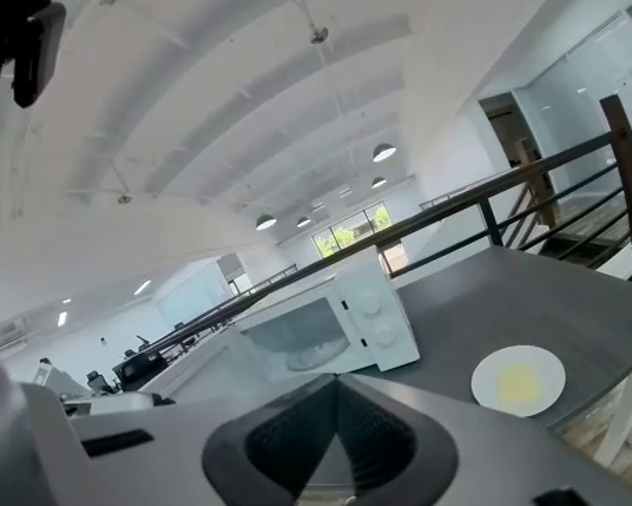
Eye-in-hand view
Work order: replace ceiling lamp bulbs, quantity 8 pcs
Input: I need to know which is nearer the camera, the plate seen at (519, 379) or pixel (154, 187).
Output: the plate seen at (519, 379)
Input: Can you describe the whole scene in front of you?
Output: I'm looking at a tilted view of a bright, white-walled indoor space with a high ceiling and hanging lamps. A white microwave and a round white plate with a yellow patch sit on a grey surface, with a dark railing behind them. My gripper's dark fingers are at the bottom of the view, and there are windows in the distance.
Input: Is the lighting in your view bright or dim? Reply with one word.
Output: Bright
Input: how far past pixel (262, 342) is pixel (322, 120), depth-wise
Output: 3.76 m
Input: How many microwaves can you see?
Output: Just one
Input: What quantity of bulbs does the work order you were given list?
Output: The work order lists 8 pcs.
